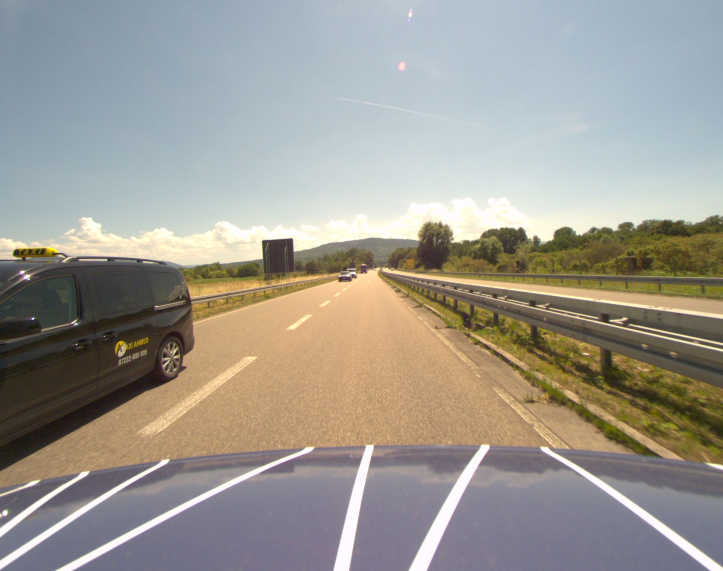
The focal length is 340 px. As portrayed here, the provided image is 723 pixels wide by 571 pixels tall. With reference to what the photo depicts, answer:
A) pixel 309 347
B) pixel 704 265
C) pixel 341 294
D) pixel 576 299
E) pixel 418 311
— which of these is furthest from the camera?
pixel 704 265

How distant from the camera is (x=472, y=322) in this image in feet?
30.5

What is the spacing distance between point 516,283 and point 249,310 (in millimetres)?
20914

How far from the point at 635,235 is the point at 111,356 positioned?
60717 millimetres

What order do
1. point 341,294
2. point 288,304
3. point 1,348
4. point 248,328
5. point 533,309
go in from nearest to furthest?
point 1,348 < point 533,309 < point 248,328 < point 288,304 < point 341,294

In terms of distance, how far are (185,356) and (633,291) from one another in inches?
750

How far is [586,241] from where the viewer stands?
48.7m

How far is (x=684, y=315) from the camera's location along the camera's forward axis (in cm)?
961

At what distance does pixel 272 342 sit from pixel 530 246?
182 feet

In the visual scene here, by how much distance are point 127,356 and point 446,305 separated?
11245 mm

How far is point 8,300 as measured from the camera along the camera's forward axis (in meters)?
3.29

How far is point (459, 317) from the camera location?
1123cm

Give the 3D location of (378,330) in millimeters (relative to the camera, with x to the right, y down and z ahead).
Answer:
(468, 1219, 9287)

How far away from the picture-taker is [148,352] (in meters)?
4.66

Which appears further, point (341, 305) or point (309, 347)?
point (341, 305)

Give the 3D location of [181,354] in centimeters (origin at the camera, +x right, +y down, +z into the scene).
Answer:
(-284, 109, 552)

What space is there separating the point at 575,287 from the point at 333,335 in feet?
58.9

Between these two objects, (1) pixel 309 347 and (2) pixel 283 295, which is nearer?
(1) pixel 309 347

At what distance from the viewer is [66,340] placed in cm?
344

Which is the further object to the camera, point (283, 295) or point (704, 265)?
point (704, 265)

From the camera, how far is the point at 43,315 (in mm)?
3658

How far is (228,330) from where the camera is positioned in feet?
34.0

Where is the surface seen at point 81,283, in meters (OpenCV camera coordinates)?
(-3.11, -0.03, 3.87)
